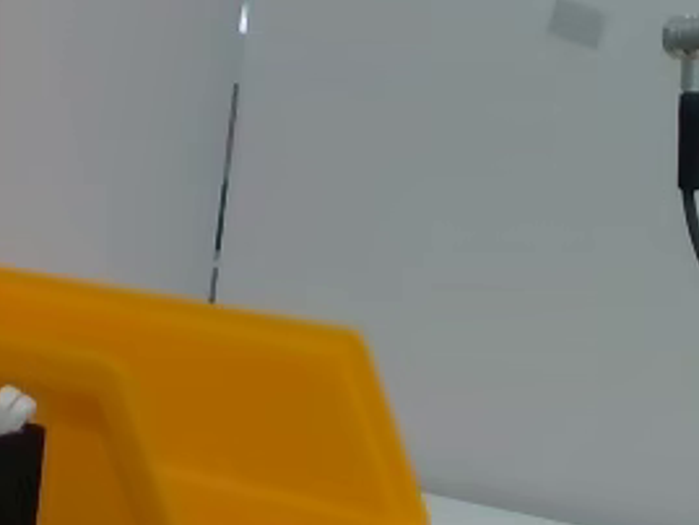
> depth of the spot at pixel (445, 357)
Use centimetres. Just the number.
86.3
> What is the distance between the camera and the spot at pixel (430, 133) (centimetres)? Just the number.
86.1
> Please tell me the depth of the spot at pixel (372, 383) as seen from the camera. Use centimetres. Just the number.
54.1
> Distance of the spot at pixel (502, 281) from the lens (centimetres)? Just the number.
84.9
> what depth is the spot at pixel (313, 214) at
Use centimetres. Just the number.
88.9
